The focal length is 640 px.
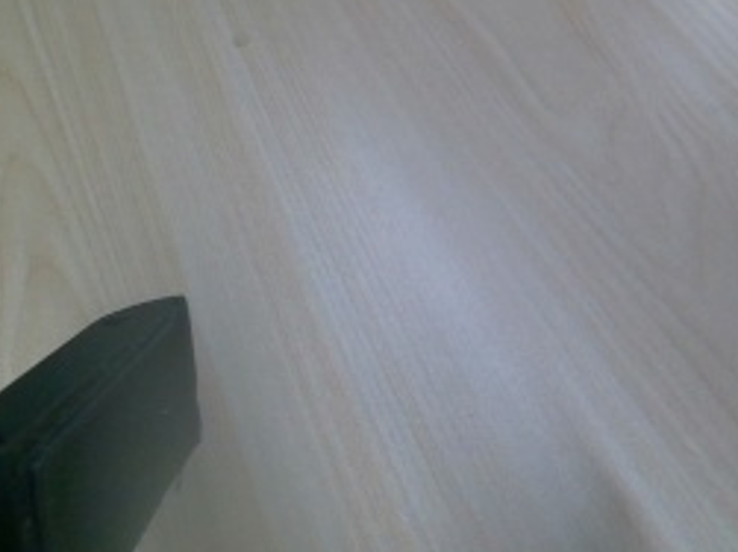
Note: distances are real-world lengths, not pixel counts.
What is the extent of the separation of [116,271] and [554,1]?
172 mm

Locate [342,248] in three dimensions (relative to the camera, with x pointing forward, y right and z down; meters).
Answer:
(0.183, -0.007, -0.008)

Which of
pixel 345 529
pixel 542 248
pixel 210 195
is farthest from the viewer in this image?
pixel 210 195

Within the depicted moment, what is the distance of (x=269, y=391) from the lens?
0.165 metres

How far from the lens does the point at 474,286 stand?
17.2cm

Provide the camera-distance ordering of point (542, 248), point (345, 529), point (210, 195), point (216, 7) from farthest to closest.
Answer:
point (216, 7)
point (210, 195)
point (542, 248)
point (345, 529)

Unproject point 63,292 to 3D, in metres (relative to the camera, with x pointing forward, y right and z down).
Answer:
(0.185, -0.084, 0.004)

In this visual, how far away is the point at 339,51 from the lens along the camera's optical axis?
8.66 inches

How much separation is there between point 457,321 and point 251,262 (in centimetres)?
6.0

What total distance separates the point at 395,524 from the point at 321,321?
5.5 cm

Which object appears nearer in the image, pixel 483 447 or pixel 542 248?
pixel 483 447

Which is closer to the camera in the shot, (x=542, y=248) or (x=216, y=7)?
(x=542, y=248)

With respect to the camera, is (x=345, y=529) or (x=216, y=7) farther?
(x=216, y=7)

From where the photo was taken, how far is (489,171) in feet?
0.623

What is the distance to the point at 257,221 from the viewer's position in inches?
7.48

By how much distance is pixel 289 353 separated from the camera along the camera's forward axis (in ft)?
0.554

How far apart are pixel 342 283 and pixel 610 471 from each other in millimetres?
84

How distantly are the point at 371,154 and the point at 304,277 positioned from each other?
46mm

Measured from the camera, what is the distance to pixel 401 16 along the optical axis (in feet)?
0.741

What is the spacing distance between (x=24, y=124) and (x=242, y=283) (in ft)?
0.323

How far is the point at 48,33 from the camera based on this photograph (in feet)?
0.780

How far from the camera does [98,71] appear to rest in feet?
0.741

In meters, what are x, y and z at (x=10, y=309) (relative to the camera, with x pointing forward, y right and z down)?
(0.184, -0.097, 0.009)
